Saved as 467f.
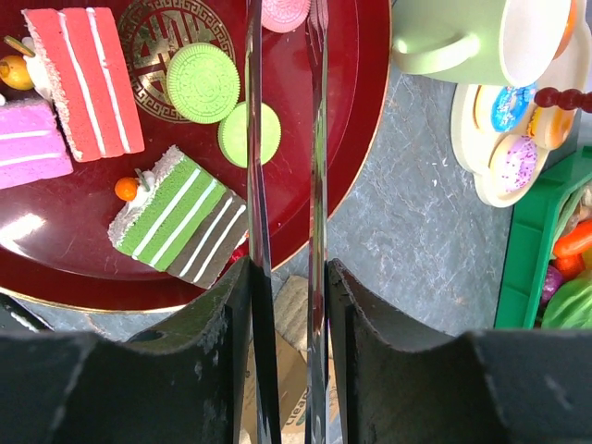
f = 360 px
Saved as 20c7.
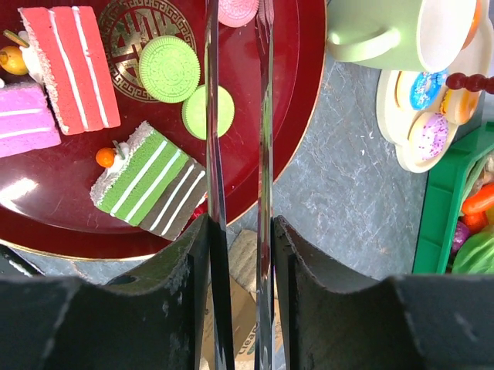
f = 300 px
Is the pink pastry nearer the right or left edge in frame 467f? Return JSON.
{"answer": "left"}
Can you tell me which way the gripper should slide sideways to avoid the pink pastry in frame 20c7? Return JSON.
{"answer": "right"}
